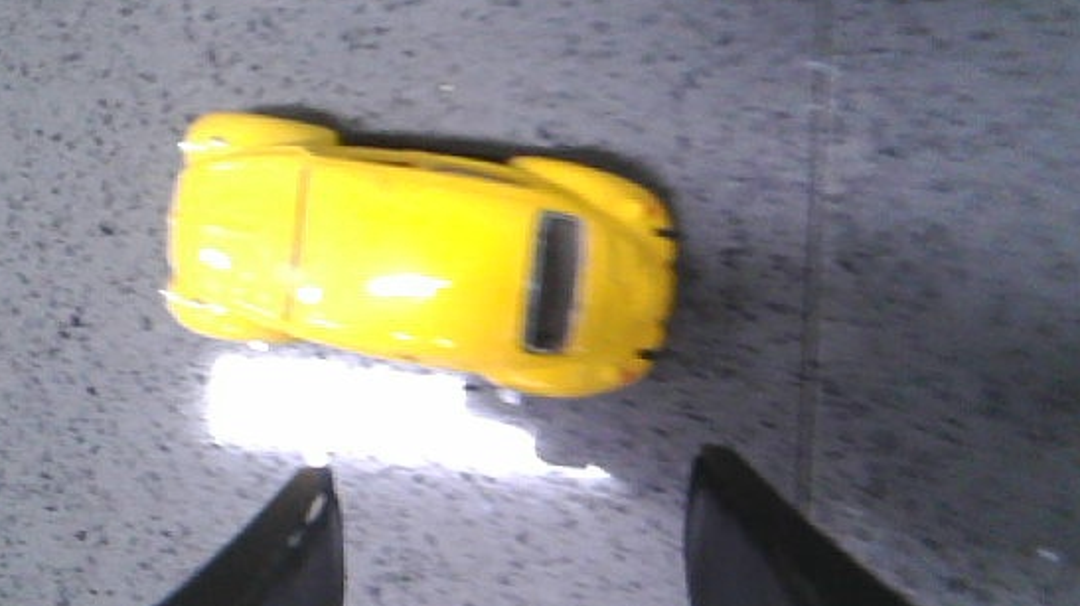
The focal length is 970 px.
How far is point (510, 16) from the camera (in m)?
0.212
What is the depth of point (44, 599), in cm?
23.3
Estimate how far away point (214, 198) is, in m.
0.196
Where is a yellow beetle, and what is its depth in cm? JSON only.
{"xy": [421, 255], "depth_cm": 18.0}
